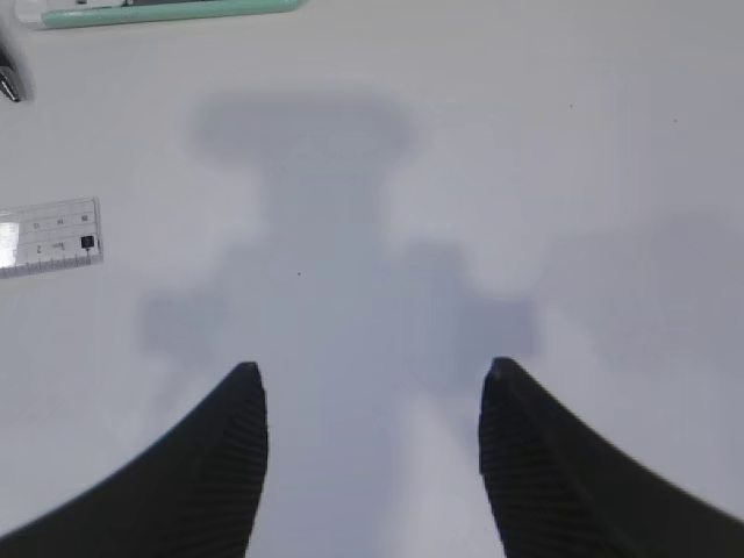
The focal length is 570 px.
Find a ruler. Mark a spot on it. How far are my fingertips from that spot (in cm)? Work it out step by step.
Where the fingertips would meet: at (369, 377), depth ~ 12.1 cm
Ruler: at (48, 237), depth ~ 25.0 cm
Forward = object depth - fingertip depth = 25.0 - 12.1 = 12.9 cm
Right of the fingertips ~ -14.0 cm
Down from the fingertips ~ -3.4 cm
Total distance = sqrt(forward**2 + right**2 + down**2) = sqrt(12.9**2 + (-14.0)**2 + (-3.4)**2) = 19.3 cm
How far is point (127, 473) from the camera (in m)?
0.08
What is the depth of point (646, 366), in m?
0.23
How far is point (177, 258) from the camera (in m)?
0.25
